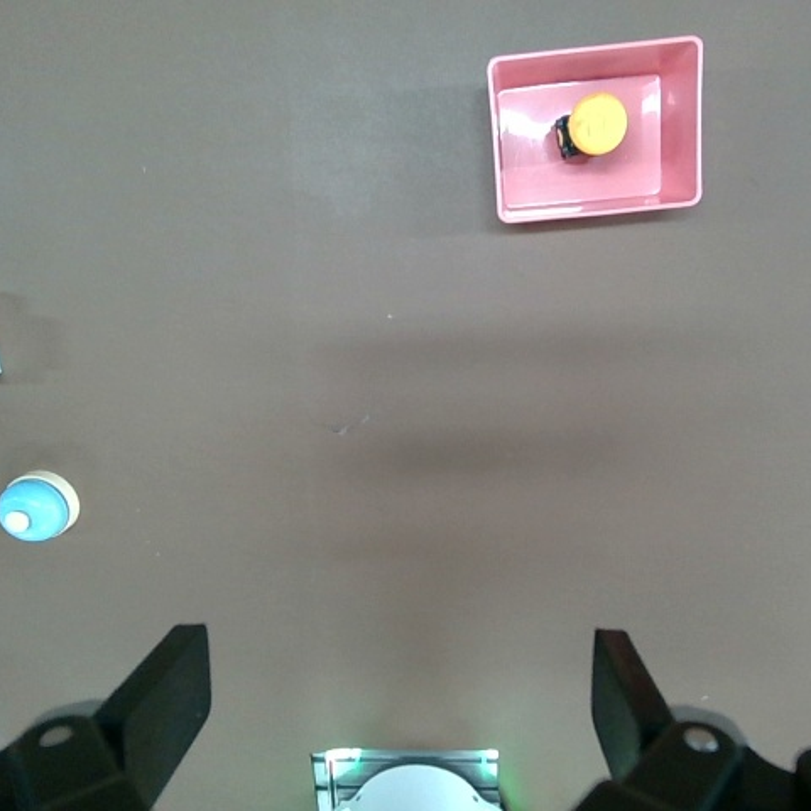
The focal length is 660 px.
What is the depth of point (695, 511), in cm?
59.7
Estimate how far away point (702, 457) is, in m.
0.583
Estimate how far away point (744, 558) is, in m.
0.610
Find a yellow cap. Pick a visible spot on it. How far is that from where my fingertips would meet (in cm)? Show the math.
Where the fingertips would meet: pixel (407, 646), depth ≈ 16.4 cm
Yellow cap: pixel (598, 119), depth ≈ 43.4 cm
Ahead = object depth - fingertip depth = 43.4 - 16.4 = 27.0 cm
Right of the fingertips ≈ 11.0 cm
Down from the fingertips ≈ -25.3 cm
Distance = sqrt(ahead^2 + right^2 + down^2) = sqrt(27.0^2 + 11.0^2 + (-25.3)^2) = 38.6 cm
